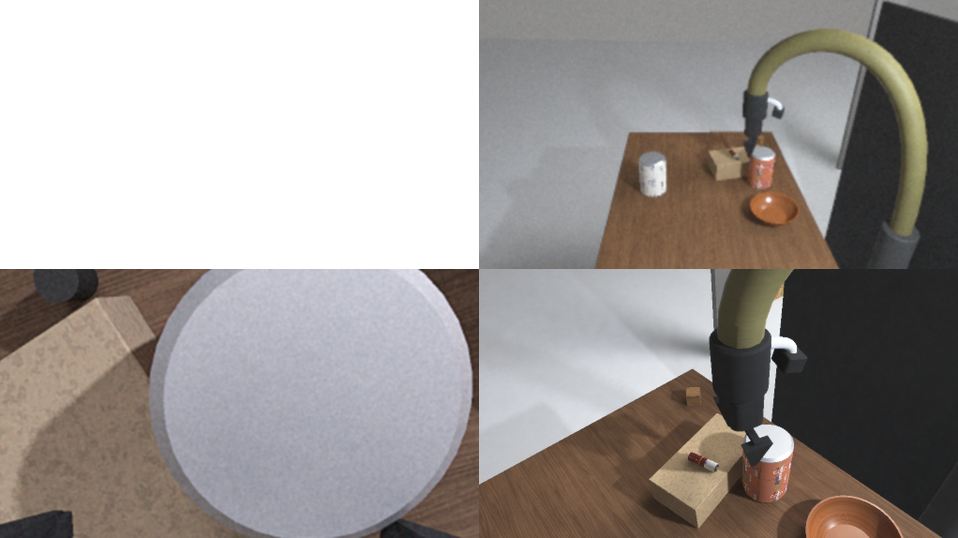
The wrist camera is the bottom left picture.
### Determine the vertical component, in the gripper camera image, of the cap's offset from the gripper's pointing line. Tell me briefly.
You need 6.3 cm up.

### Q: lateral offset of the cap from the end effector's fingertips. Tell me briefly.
Roughly 6.1 cm left for the cap.

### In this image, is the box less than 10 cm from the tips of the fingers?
Yes.

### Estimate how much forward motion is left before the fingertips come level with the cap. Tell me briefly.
The cap is 7.2 cm ahead.

